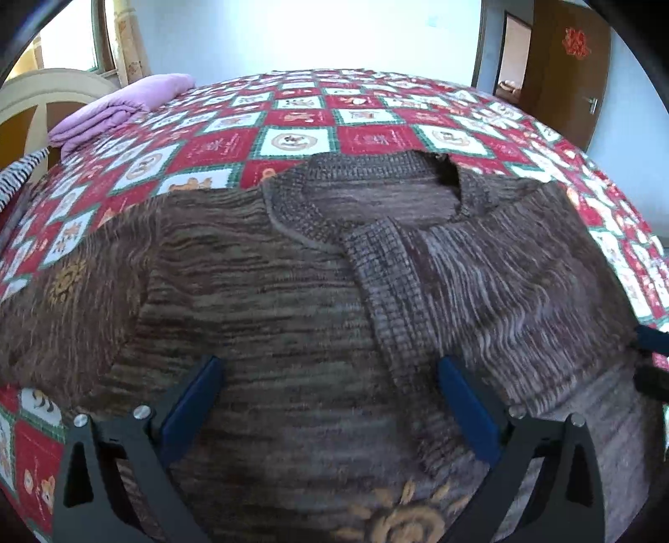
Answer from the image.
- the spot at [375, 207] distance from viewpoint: 0.179 metres
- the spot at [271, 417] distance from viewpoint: 0.092 metres
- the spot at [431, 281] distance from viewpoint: 0.127 metres
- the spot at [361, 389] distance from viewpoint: 0.101 metres
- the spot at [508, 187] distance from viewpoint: 0.182 metres
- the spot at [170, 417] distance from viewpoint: 0.062 metres
